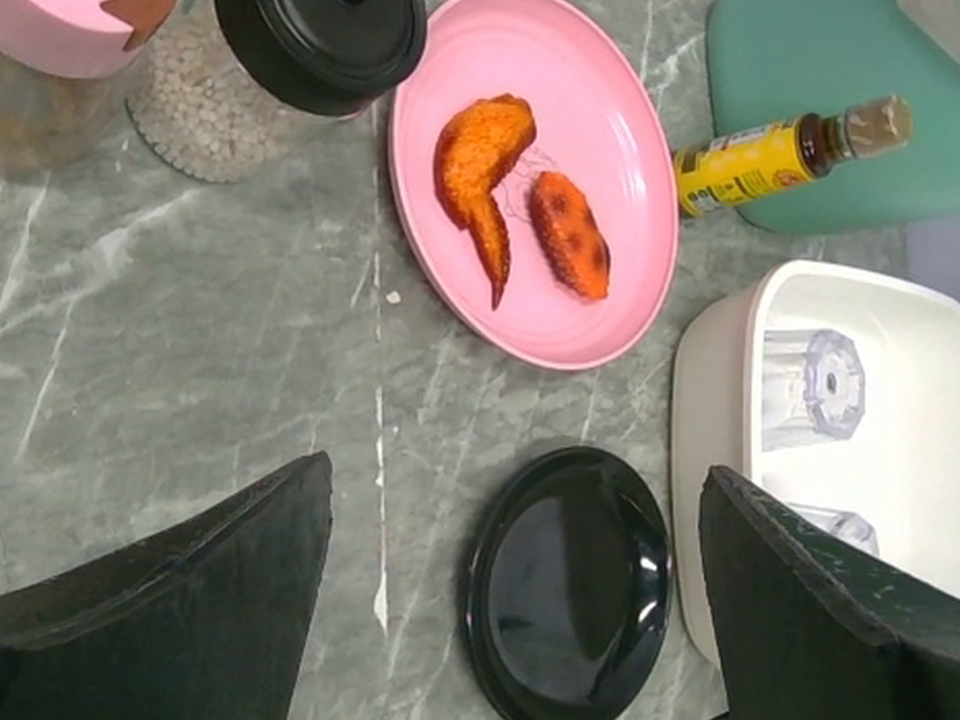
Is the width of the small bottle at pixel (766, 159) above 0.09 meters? No.
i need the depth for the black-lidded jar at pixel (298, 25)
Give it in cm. 23.3 centimeters.
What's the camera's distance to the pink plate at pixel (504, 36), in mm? 421 millimeters.
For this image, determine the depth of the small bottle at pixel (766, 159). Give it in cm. 45.8 centimeters.
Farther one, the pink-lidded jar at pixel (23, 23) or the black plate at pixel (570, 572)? The black plate.
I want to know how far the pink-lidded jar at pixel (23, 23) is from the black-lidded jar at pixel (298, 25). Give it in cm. 6.9 centimeters.
